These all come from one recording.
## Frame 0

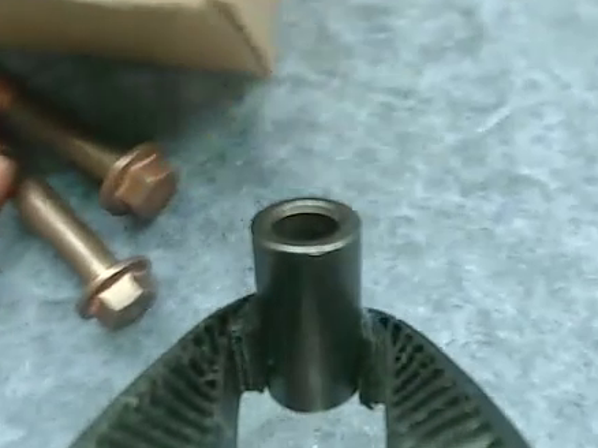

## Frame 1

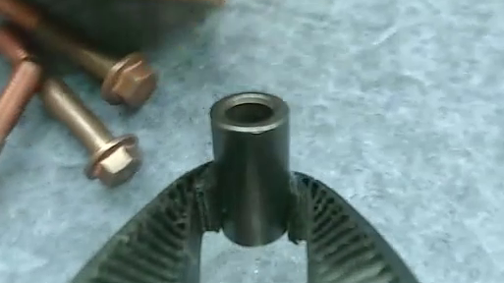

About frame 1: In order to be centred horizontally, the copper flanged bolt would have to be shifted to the right.
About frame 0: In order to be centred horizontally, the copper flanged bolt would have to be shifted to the right.
